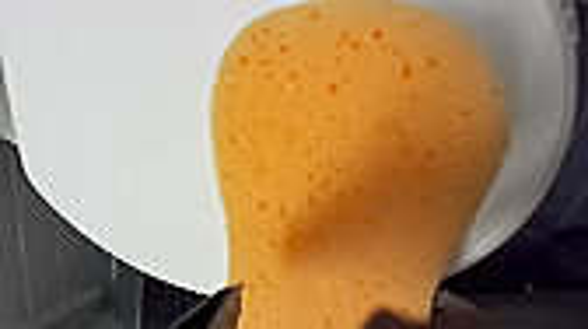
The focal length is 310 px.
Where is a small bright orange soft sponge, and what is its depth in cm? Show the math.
Position in the image: (358, 127)
Edge pixels: (218, 164), (498, 164)
Size in pixels = 498 - 218 = 280 px
Physical size ≈ 10.8 cm
Distance from the camera = focal length × physical size / size in pixels = 310 × 10.8 / 280 = 12.0 cm
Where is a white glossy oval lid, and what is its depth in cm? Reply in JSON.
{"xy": [110, 61], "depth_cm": 24.7}
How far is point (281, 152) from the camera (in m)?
0.127
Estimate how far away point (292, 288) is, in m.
0.144
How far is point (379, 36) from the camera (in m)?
0.100
